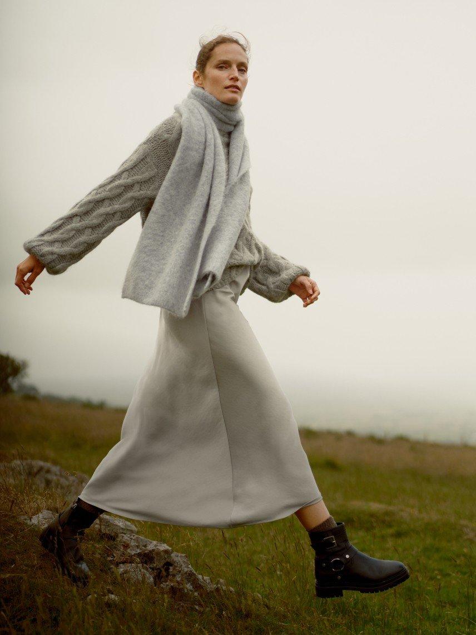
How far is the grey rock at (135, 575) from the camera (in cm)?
318.2
